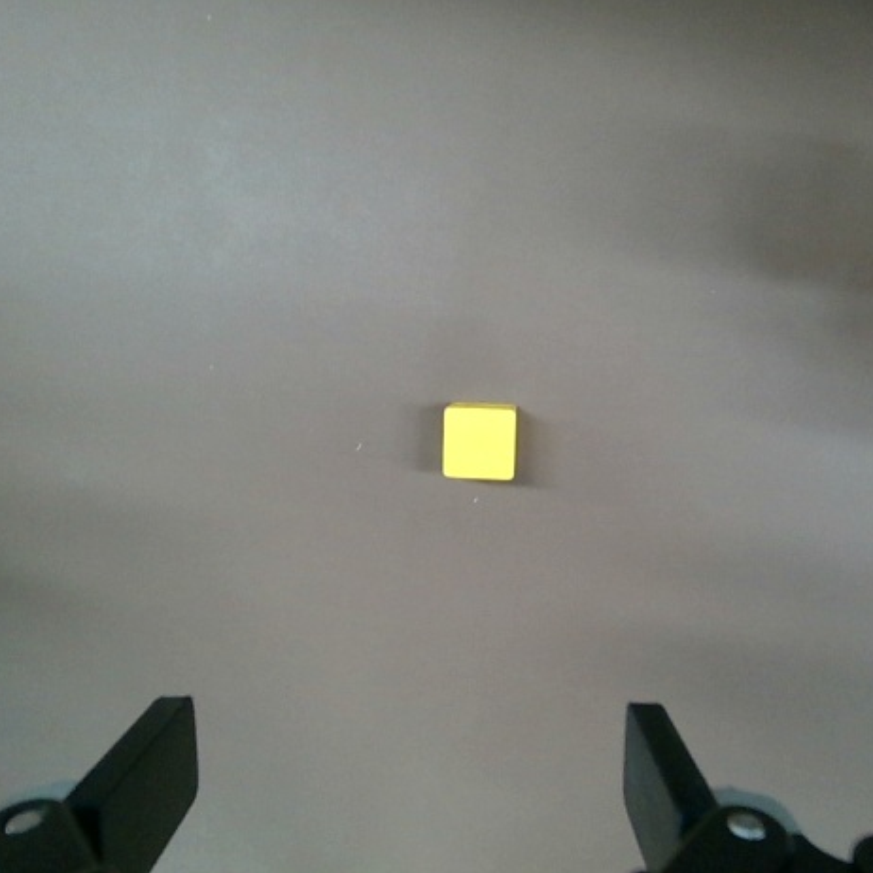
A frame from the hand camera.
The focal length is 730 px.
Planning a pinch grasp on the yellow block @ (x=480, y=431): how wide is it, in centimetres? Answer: The span of the yellow block @ (x=480, y=431) from edge to edge is 4.9 cm.
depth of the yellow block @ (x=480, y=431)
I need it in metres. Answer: Seen from the camera, the yellow block @ (x=480, y=431) lies at a depth of 0.509 m.
